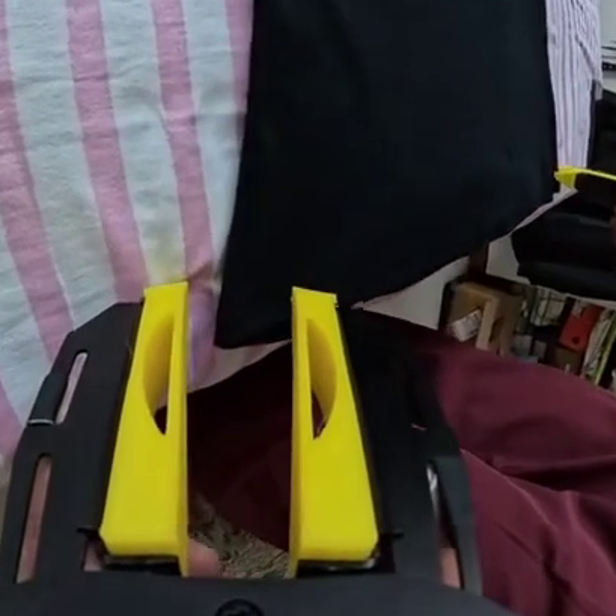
less depth (pixel <433, 289> vs pixel <134, 68>) ... pixel <134, 68>
pixel <332, 86> range from camera ... 23 centimeters
shallower of pixel <234, 163> and pixel <470, 186> ... pixel <234, 163>
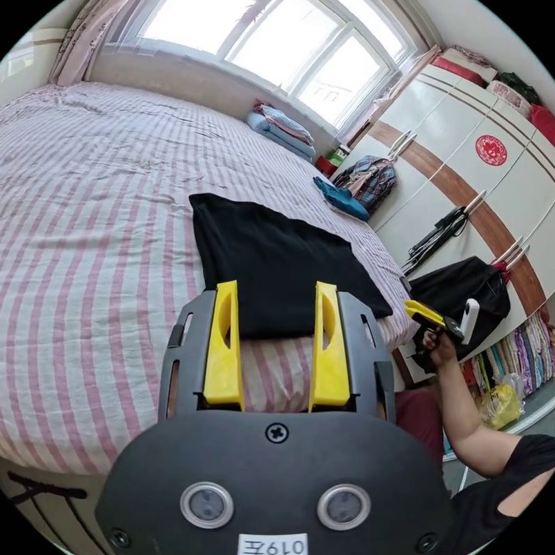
less depth (pixel <250, 268> vs pixel <326, 145>) ... pixel <250, 268>
pixel <373, 179> range from camera ... 177 centimeters
shallower of pixel <279, 421> and pixel <411, 345> ... pixel <279, 421>
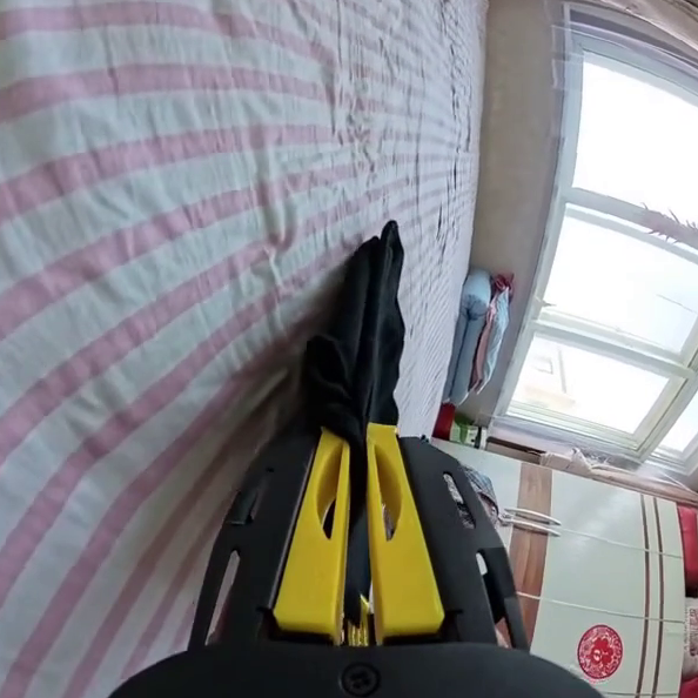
less depth (pixel <107, 502> vs pixel <378, 139>) ... pixel <107, 502>
pixel <114, 529> range from camera ... 14 centimeters
shallower of pixel <346, 145> and pixel <590, 658> ... pixel <346, 145>
